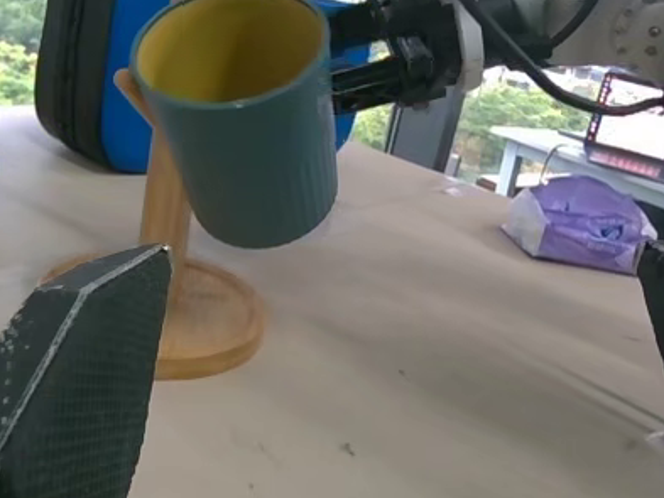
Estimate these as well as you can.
If you measured straight from the spot at 332,303 to the spot at 196,32 with a ruler, what would you get?
1) 12.4cm
2) 20.2cm
2)
For this image, determine the depth of the spot at 332,303.
1) 21.4cm
2) 43.5cm
2)
What's the range from the camera to the spot at 196,32?
1) 17.4cm
2) 29.4cm
2)
Of the spot at 293,225 and the spot at 110,367, which is a longer way from the camera?
1) the spot at 110,367
2) the spot at 293,225
2)
Roughly how much farther back than the spot at 294,289 is the spot at 561,210?
1) 43.5cm
2) 19.8cm
2)
How far away from the viewer does the spot at 310,140 sit?
1) 18.9cm
2) 43.3cm
3) 28.6cm
3)
Based on this photo, what's the distance between the spot at 110,367 and the spot at 561,210?
1) 61.7cm
2) 35.0cm
3) 19.8cm
1)
